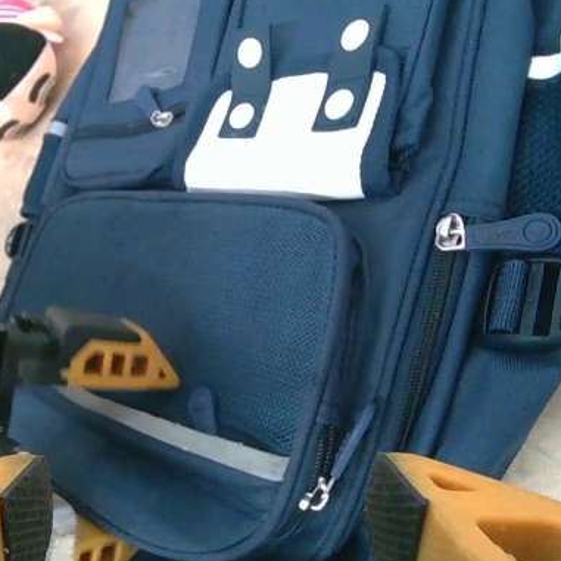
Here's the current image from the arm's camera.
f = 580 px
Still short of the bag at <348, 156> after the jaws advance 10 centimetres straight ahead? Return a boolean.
true
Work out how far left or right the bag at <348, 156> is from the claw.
right: 0.056 metres
